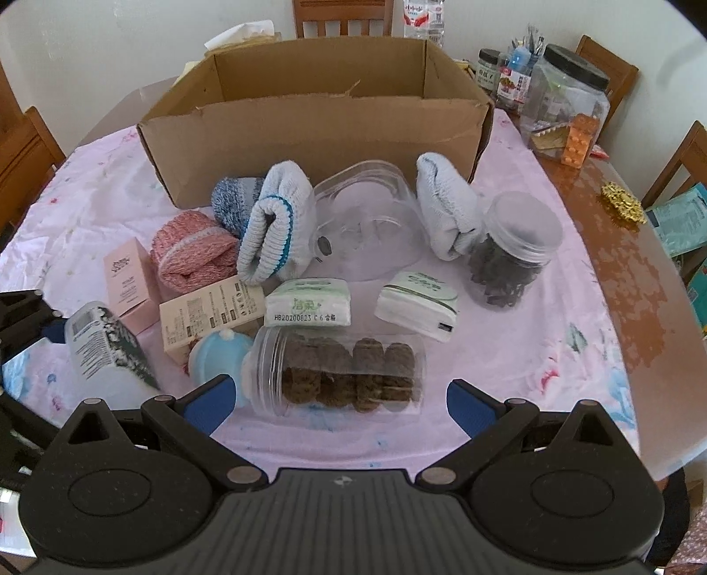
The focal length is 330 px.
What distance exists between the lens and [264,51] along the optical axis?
32.3cm

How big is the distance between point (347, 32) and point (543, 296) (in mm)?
1291

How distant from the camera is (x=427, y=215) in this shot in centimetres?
21.0

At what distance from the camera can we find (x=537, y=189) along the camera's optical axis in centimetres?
30.2

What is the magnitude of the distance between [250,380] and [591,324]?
0.261 m

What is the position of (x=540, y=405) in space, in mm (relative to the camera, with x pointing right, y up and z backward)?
(134, -69, -186)

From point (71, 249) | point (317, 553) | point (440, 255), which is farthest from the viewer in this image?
point (71, 249)

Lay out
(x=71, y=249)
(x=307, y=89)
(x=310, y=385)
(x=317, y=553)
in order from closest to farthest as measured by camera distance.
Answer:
(x=317, y=553)
(x=310, y=385)
(x=71, y=249)
(x=307, y=89)

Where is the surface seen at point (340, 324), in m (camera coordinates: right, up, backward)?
(-0.001, -0.011, -0.175)

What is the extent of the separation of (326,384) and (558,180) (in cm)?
36.3

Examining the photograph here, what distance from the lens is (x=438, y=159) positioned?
0.200 meters

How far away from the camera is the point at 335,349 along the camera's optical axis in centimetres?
17.0

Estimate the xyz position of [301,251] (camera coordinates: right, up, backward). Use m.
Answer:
(-0.028, 0.035, -0.222)

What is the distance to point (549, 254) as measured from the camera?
0.172 meters

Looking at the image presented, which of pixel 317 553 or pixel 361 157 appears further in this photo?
pixel 361 157

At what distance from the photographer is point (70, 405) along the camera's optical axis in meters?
0.191

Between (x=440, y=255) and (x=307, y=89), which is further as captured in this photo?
(x=307, y=89)

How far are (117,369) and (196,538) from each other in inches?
5.91

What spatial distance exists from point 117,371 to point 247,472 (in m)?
0.138

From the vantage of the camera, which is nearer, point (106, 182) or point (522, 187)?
point (522, 187)

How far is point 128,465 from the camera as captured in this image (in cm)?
5.0

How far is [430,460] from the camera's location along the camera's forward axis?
17.6 cm

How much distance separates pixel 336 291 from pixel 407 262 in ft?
0.299
